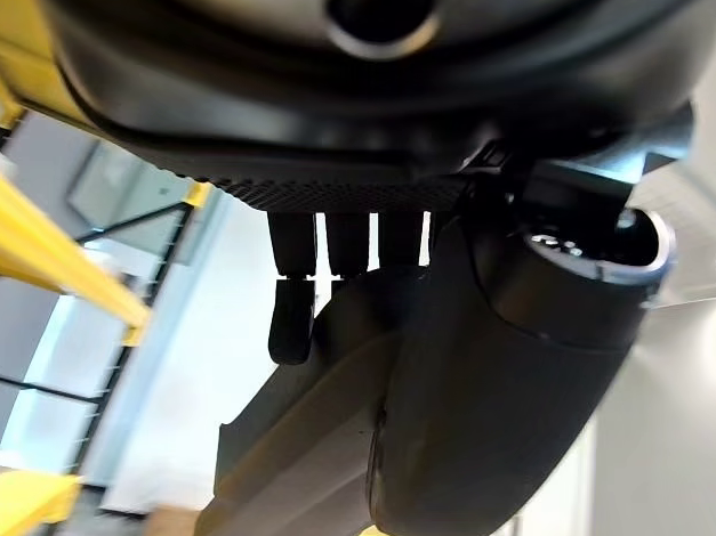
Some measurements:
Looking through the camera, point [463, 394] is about 2.6 inches away.
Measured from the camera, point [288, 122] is 2.1 inches away.
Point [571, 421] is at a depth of 2.7 inches.
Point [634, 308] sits 2.2 inches from the camera.
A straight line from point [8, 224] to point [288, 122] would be 20.6 inches long.
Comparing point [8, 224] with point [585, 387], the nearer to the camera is point [585, 387].
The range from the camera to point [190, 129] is 2.2 inches.
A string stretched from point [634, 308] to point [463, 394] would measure 1.3 inches.
